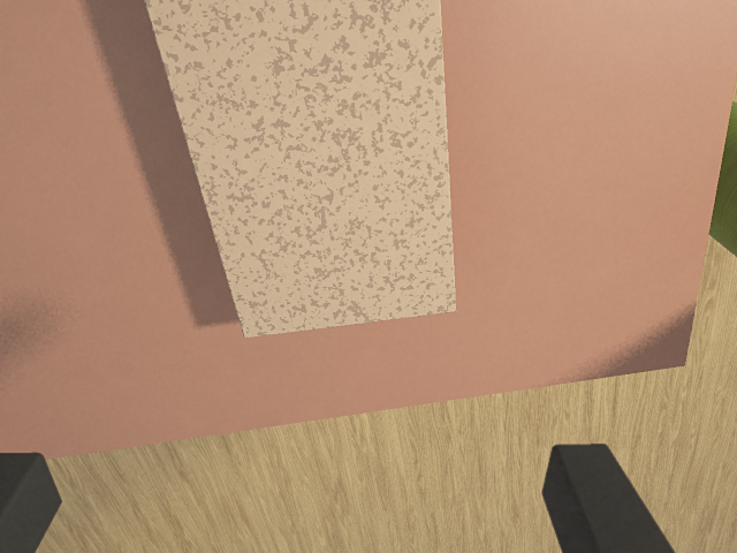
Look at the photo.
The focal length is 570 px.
What's the left-right separation from the fingertips to the spot at (372, 164) (cm)? Just the number. Positive means right.
1.7
What's the left-right separation from the fingertips to the spot at (622, 274) (cm)? Just the number. Positive means right.
16.6
What's the left-right separation from the fingertips to the spot at (9, 330) (cm)? Just the number. Count right as positive.
-19.7
What depth would a depth sensor at the camera report for the box at (317, 153) (cm)? Just the number.
24.4
